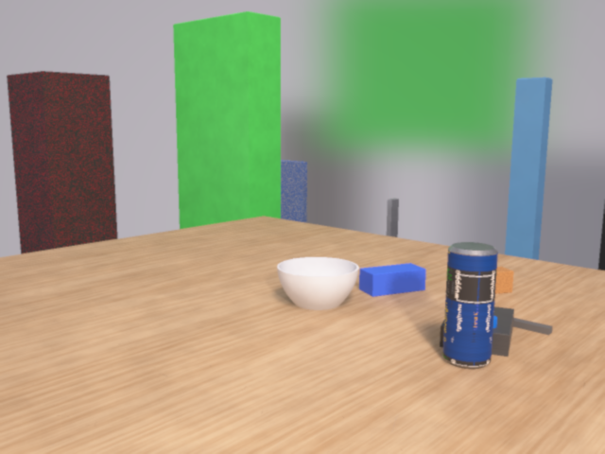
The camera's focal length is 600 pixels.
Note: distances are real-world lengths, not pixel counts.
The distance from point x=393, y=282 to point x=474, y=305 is 0.298 metres.
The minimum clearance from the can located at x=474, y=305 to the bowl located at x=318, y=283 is 0.185 metres.
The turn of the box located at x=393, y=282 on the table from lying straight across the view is 23 degrees.
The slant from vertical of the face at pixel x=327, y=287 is 15 degrees.
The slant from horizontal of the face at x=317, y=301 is 56 degrees.
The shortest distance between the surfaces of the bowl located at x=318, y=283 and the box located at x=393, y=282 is 0.034 metres.
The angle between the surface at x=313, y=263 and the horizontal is 81 degrees.
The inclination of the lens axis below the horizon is 10 degrees.
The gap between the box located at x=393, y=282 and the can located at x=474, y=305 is 0.234 metres.
